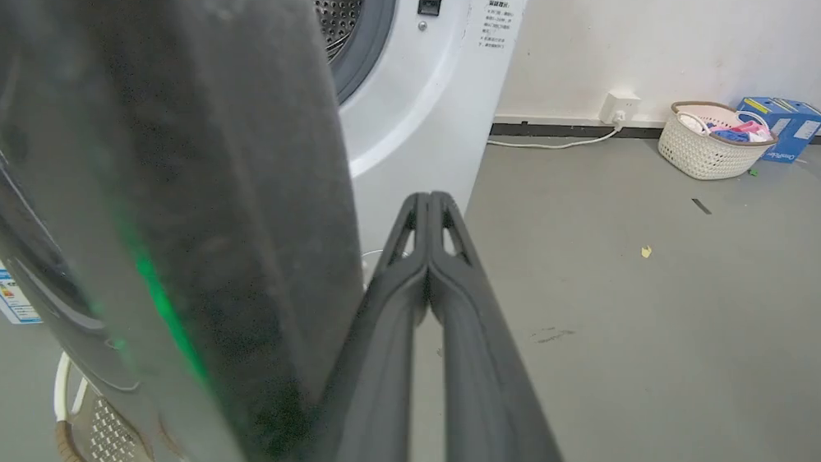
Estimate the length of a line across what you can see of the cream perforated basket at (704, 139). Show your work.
True span ~ 28.7 cm
Opposite edges: (664, 128), (760, 156)
Apparent span = sqrt((760 - 664)**2 + (156 - 128)**2) = 100 px
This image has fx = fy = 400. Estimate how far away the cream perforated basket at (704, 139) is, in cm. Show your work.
Distance from the camera = focal length * true span / apparent span = 400 * 28.7 / 100 = 114.8 cm
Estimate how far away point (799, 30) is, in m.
1.191
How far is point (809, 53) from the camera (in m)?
1.264
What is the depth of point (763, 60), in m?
1.232
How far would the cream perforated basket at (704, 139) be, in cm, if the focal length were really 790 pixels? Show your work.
Distance from the camera = focal length * true span / apparent span = 790 * 28.7 / 100 = 226.7 cm
